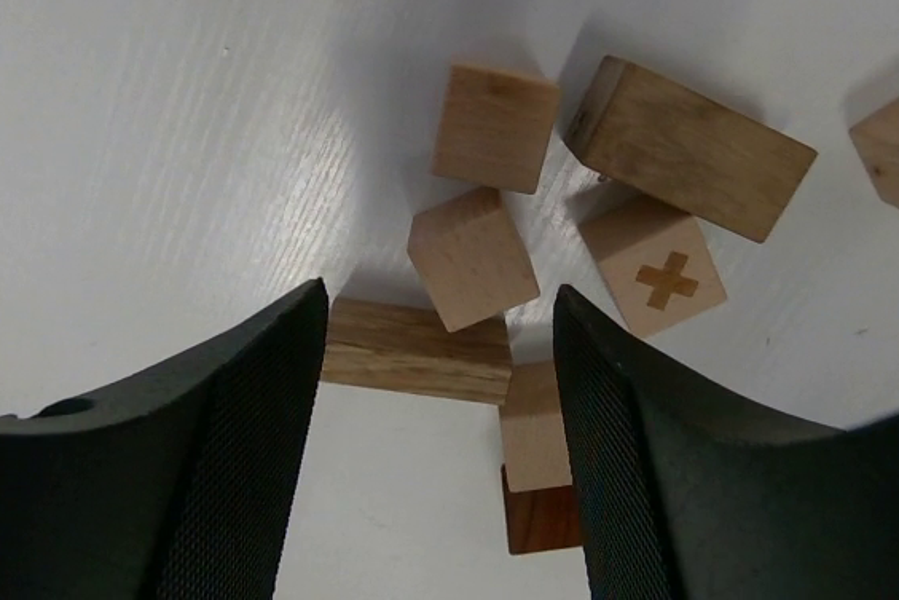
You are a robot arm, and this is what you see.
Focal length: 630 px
If the items were listed from top to bottom as they appear in the image, would the cross-marked cube seen at column 655, row 262 come before the tan block seen at column 531, row 426?
Yes.

To guard the reddish-brown block seen at column 542, row 519 against a sideways collision with the long block seen at column 690, row 147, on which side of the reddish-brown block seen at column 542, row 519 should a bumper go, right or left?
Right.

If the photo were rotated 180 degrees, would the long block seen at column 690, row 147 be to the left or right of the reddish-brown block seen at column 542, row 519?
Left.

